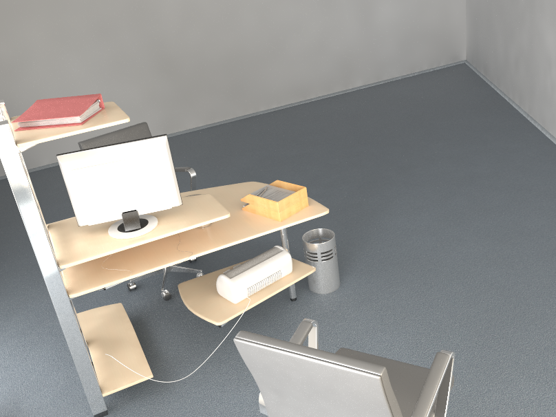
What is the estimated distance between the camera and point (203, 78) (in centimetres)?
751

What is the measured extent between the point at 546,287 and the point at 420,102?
4218 mm

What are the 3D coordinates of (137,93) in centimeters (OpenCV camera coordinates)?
(-164, -134, 724)

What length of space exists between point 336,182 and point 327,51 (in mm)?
3117

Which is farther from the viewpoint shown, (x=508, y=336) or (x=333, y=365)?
(x=508, y=336)

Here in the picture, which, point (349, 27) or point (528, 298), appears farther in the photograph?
point (349, 27)

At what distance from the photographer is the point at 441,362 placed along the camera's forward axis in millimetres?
2009

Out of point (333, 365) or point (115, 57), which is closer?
point (333, 365)

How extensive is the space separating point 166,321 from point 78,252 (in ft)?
3.67

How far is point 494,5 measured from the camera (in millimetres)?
7304

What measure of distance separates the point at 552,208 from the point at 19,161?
3.68m

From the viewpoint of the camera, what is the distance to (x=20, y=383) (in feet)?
11.5

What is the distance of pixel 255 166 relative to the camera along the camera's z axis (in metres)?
6.20

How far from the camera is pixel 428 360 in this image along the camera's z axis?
3.18m

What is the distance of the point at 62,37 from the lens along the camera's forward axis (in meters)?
6.73

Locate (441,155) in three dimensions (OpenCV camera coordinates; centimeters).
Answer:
(156, -50, 578)

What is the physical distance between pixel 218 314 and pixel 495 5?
5.74 m

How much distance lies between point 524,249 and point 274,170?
2.68 meters

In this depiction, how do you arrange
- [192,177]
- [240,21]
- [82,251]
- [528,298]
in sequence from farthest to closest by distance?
[240,21] → [192,177] → [528,298] → [82,251]

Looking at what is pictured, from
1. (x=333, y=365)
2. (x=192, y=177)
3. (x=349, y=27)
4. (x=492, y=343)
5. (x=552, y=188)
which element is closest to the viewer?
(x=333, y=365)

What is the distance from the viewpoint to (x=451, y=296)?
368 centimetres

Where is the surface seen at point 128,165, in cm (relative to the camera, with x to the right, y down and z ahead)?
(-72, -21, 296)

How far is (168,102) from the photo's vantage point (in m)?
7.43
